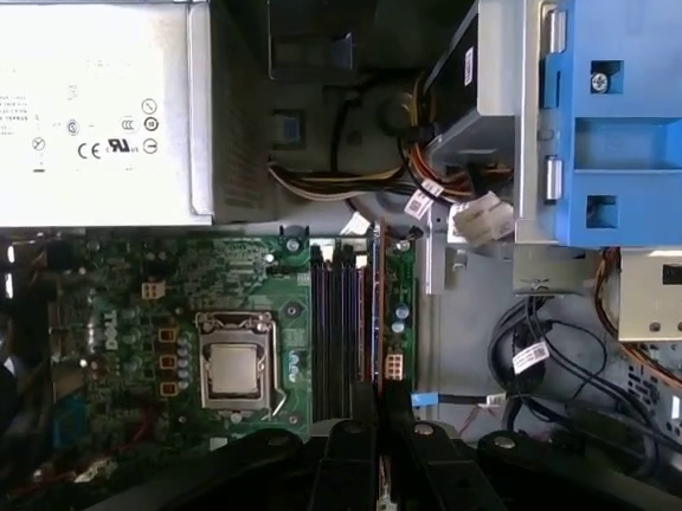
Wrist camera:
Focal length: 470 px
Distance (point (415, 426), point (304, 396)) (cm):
20.5
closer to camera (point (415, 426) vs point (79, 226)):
point (415, 426)
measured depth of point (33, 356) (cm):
25.1
